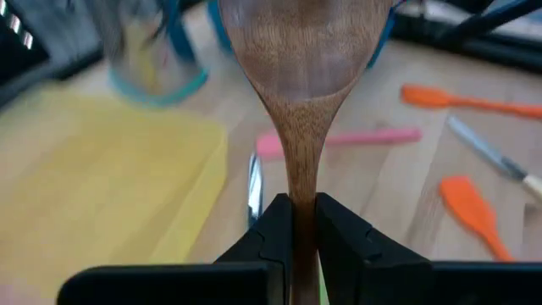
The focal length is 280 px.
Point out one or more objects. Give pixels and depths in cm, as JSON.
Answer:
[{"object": "pink utensil", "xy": [340, 139], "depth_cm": 34.2}, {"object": "brown wooden spoon", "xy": [301, 76], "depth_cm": 9.4}]

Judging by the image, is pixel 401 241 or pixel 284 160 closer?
pixel 401 241

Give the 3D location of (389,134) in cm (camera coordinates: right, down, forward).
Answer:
(14.5, -2.6, 34.3)

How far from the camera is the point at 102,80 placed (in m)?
0.437

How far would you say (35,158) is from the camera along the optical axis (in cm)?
33.9

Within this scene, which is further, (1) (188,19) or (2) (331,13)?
(1) (188,19)

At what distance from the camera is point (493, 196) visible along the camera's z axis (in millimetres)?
288

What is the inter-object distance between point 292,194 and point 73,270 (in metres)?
0.267

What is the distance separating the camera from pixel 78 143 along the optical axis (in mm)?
354

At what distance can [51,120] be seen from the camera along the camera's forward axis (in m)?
0.373

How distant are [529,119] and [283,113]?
1.384 feet

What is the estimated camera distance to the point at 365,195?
294 mm

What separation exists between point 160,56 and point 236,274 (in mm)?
396

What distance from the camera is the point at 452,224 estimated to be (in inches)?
10.64

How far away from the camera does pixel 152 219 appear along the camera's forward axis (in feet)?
0.938

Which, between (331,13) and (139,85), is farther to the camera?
(139,85)

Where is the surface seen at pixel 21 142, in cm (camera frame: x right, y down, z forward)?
(-32.7, -1.6, 35.3)

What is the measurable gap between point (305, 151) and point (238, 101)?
315mm
